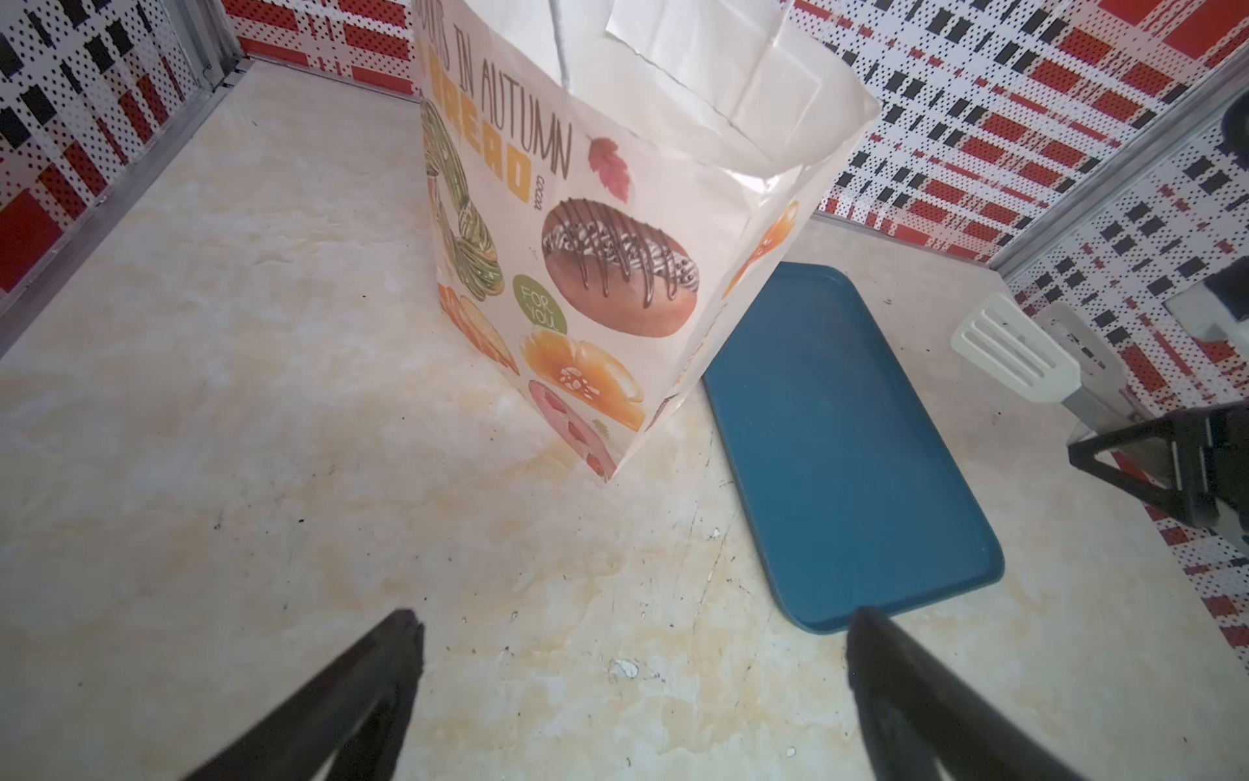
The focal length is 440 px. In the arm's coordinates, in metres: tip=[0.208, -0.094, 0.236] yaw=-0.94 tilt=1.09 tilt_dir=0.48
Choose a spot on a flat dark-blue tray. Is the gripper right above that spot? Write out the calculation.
Flat dark-blue tray: at (844, 440)
Spot straight below the gripper: (527, 687)
Error right in the picture ≈ 0.294 m
Error up in the picture ≈ 0.199 m
Picture right, in the arm's axes = (cos(yaw), sin(yaw)) = (cos(-0.94), sin(-0.94)) = (0.590, -0.808)
Picture up, in the arm's axes = (-sin(yaw), cos(yaw)) = (0.808, 0.590)
Move = error right * picture right + error up * picture up = 0.294 * (0.590, -0.808) + 0.199 * (0.808, 0.590) = (0.334, -0.120) m
Goal = tip + move = (0.208, -0.094) + (0.334, -0.120) = (0.542, -0.214) m
Distance to move = sqrt(0.334^2 + (-0.120)^2) = 0.355 m
Lined up (within 0.02 m)? 0.355 >= 0.02, so no
